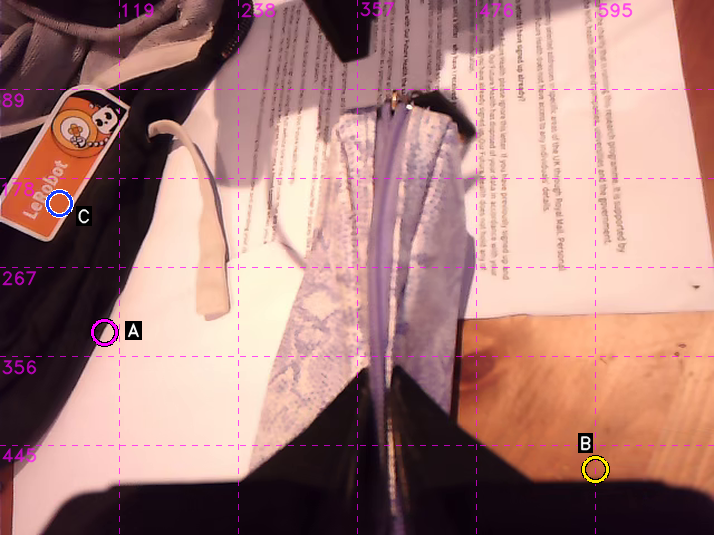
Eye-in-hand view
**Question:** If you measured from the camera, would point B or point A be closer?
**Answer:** point B

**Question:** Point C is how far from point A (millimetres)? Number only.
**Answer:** 96

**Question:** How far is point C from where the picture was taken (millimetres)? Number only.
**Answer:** 316

